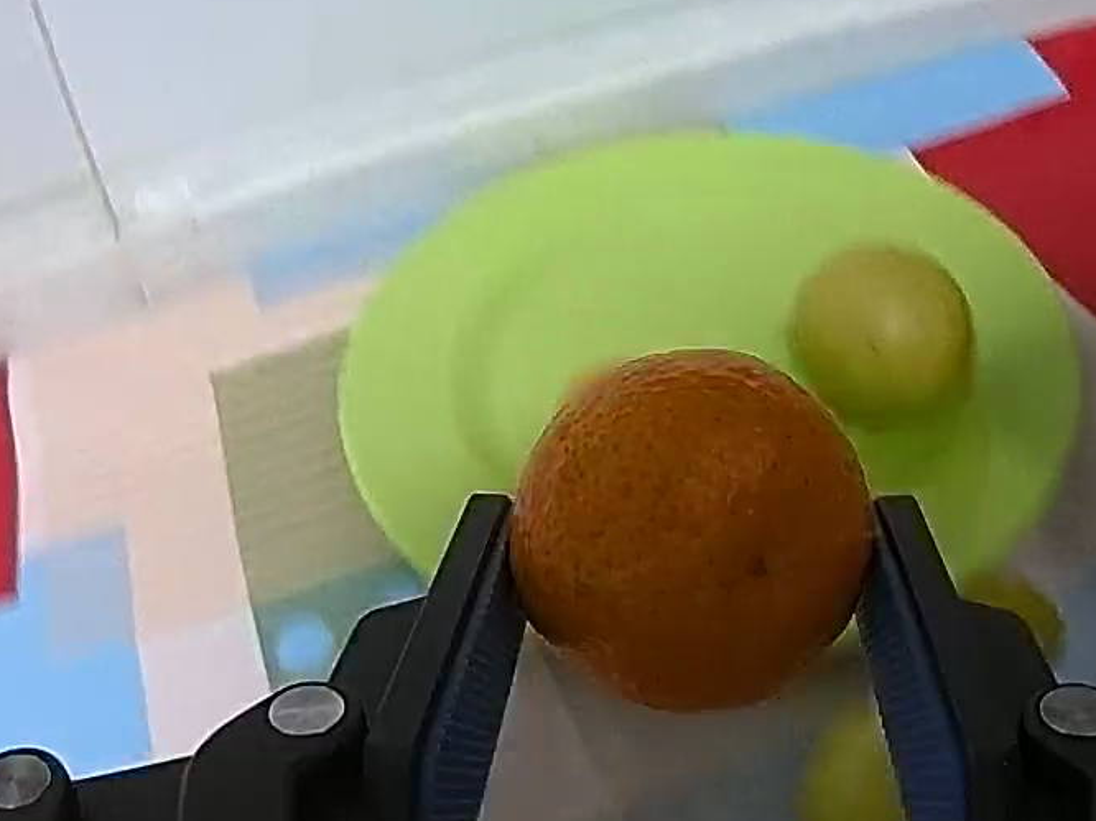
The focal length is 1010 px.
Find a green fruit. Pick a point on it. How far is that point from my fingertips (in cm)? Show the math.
Where the fingertips would meet: pixel (687, 526), depth ~ 13.1 cm
Green fruit: pixel (879, 315), depth ~ 26.4 cm
Forward = object depth - fingertip depth = 26.4 - 13.1 = 13.3 cm
Right of the fingertips ~ 5.1 cm
Down from the fingertips ~ -2.1 cm
Total distance = sqrt(forward**2 + right**2 + down**2) = sqrt(13.3**2 + 5.1**2 + (-2.1)**2) = 14.4 cm
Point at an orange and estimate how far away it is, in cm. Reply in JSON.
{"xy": [687, 530], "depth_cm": 9.6}
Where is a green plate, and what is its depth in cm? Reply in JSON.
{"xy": [668, 241], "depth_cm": 35.1}
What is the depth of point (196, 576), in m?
0.254
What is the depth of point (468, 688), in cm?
8.6
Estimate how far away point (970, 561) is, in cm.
23.0
